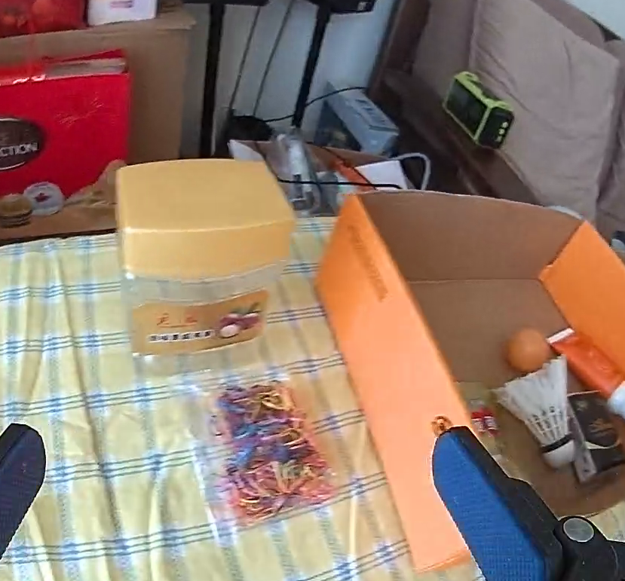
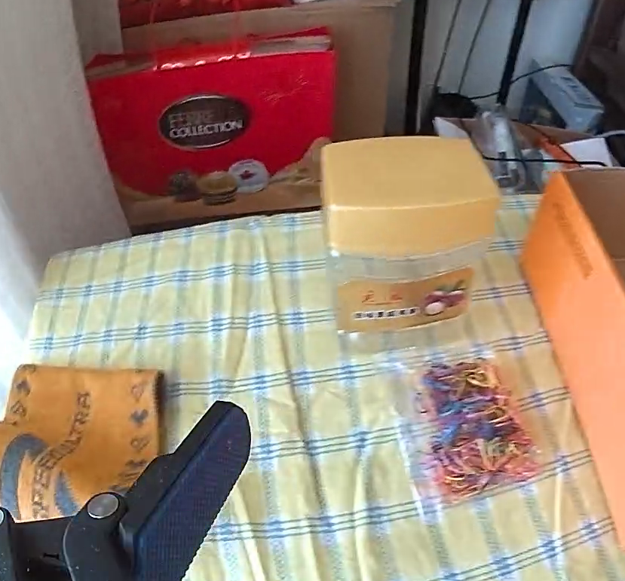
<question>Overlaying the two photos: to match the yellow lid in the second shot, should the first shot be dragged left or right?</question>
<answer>right</answer>
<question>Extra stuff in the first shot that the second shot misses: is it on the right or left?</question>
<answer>right</answer>
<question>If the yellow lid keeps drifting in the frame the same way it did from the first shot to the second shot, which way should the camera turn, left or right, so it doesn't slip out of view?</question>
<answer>right</answer>
